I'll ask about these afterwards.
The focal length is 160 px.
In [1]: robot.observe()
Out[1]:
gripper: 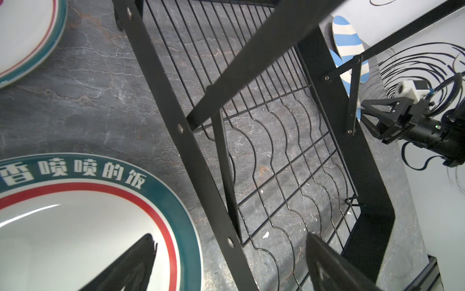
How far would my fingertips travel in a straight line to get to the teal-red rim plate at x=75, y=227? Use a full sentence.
The teal-red rim plate at x=75, y=227 lies roughly 0.13 m from the fingertips.
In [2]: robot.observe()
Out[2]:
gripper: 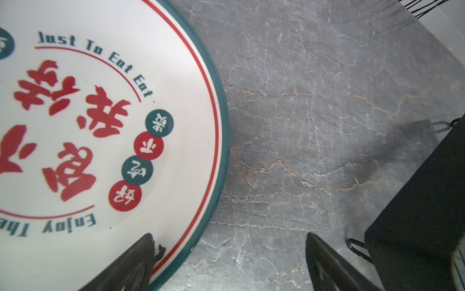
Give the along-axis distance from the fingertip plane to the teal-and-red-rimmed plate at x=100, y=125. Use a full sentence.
Projected onto the approach axis, the distance from the fingertips to the teal-and-red-rimmed plate at x=100, y=125 comes to 0.04 m.
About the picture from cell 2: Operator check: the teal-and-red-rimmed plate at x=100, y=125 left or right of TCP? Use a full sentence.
The side of the gripper that the teal-and-red-rimmed plate at x=100, y=125 is on is the left.
